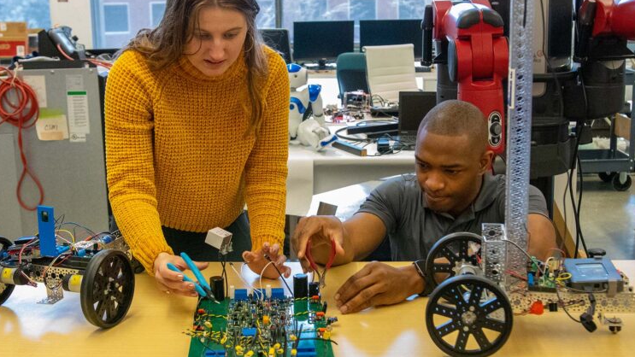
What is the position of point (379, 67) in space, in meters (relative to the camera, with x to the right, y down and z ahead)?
(0.38, -0.69, 4.44)

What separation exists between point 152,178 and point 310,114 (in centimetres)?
159

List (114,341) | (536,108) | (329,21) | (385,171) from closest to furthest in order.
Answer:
(114,341) < (536,108) < (385,171) < (329,21)

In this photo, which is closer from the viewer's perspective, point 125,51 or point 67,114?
point 125,51

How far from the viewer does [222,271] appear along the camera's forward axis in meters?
1.53

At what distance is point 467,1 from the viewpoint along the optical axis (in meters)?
1.84

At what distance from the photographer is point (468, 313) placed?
1.16m

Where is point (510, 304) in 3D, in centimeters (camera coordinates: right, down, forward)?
(30, 19, 114)

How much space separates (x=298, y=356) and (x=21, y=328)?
1.73 feet

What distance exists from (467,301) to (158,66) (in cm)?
80

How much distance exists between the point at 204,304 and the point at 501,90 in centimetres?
84

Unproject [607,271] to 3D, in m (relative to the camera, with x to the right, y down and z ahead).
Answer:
(0.47, 0.15, 1.20)

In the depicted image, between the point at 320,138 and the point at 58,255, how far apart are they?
1746mm

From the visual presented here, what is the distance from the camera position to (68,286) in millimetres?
1317

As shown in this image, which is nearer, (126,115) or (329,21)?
(126,115)

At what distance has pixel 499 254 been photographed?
1.16 m

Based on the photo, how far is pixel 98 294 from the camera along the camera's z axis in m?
1.26

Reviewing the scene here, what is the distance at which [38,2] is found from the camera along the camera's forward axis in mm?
7001

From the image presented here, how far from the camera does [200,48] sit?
148 cm

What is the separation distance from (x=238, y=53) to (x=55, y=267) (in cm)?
57

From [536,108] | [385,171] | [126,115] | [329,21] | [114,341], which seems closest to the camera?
[114,341]

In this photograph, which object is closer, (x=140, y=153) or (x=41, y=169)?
(x=140, y=153)

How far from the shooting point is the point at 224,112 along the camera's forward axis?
63.9 inches
